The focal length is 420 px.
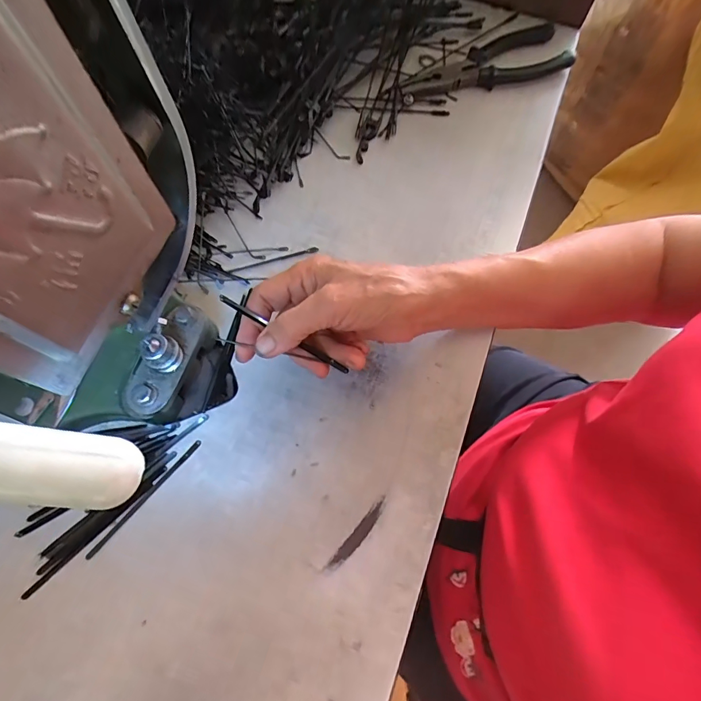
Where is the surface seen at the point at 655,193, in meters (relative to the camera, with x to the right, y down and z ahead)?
(0.723, -0.372, 0.988)

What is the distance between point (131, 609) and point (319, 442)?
161 mm

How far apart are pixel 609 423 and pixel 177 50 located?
0.443m

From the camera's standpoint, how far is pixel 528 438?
33.2cm

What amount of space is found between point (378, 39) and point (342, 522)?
0.431 m

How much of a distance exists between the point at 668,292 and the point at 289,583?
0.342m

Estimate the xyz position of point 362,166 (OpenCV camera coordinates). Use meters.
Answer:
(0.011, -0.170, 0.384)

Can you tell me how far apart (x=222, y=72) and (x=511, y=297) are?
319mm

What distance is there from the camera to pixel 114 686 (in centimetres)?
25.9

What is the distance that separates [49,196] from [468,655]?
0.399 metres

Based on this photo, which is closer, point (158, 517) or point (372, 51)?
point (158, 517)

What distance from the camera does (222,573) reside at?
0.276m

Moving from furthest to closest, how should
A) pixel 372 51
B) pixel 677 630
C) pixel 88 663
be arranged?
pixel 372 51, pixel 88 663, pixel 677 630

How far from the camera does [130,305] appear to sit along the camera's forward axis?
0.595ft

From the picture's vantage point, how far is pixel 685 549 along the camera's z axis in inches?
7.09

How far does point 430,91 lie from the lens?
0.401 meters

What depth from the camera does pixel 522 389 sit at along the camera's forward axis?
1.607 feet

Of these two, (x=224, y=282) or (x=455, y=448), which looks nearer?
(x=455, y=448)

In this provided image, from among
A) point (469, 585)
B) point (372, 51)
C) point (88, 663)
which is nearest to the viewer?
point (88, 663)

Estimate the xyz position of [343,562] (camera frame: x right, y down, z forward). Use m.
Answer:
(-0.005, 0.143, 0.283)

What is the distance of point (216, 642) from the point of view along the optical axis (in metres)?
0.266

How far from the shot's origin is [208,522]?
0.286 metres

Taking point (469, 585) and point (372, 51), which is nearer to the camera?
point (469, 585)
